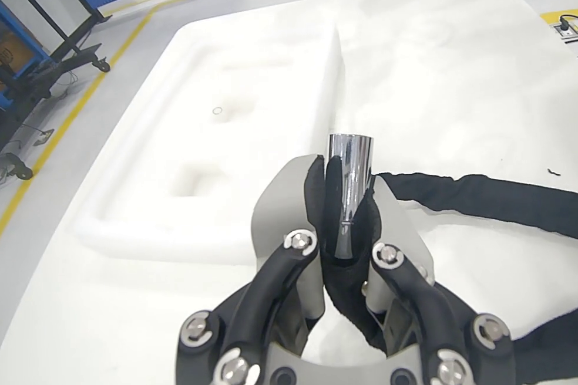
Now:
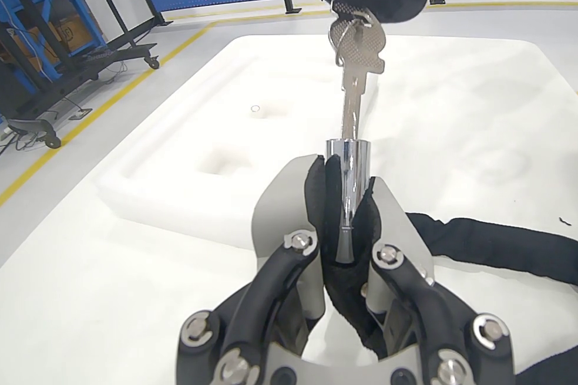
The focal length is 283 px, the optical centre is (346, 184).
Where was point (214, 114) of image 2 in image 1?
[175, 126]
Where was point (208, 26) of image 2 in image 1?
[151, 12]
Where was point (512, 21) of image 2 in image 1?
out of view
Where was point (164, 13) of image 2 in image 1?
[100, 9]
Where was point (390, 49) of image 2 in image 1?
[349, 8]
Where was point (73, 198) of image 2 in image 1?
[54, 246]
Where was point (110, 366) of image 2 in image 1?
out of view
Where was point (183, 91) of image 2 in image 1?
[137, 101]
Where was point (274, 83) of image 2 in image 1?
[231, 75]
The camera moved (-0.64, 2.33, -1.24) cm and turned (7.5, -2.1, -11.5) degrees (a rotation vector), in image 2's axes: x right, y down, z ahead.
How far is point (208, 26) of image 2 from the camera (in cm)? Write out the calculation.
Same point in image 1: (151, 12)
Lens distortion: too large to triangulate
Depth by eye ≈ 279.6 cm
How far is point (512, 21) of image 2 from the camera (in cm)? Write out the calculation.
Same point in image 1: out of view, so can't triangulate
Depth by eye ≈ 213.7 cm
